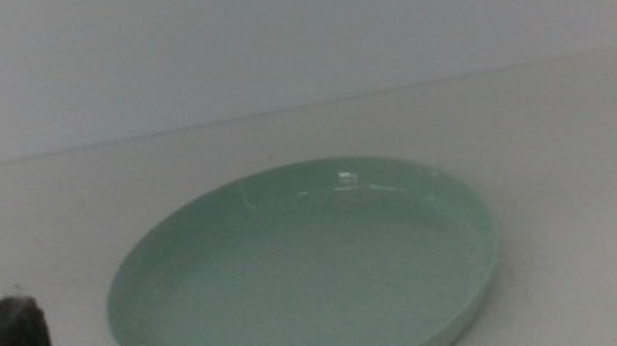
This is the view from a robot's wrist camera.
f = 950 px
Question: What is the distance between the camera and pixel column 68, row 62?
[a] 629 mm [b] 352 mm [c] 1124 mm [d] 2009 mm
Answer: [a] 629 mm

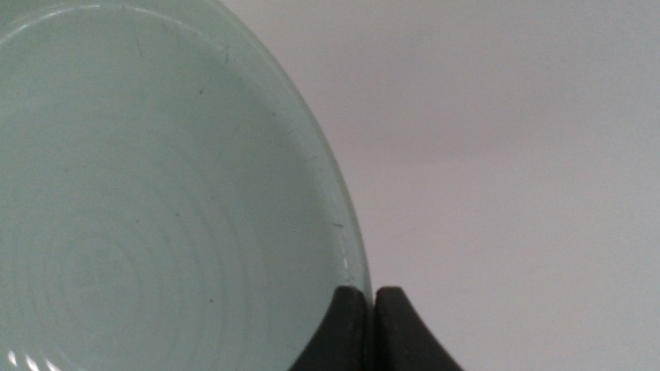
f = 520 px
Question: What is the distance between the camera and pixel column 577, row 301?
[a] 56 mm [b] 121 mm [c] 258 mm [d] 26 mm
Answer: [c] 258 mm

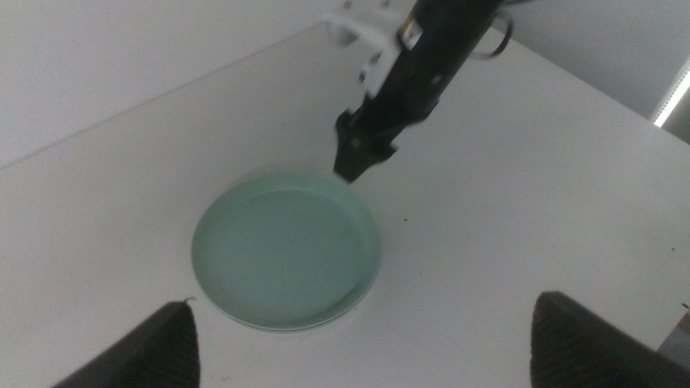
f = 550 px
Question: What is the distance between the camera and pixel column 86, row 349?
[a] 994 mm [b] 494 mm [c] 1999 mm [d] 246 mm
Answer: [b] 494 mm

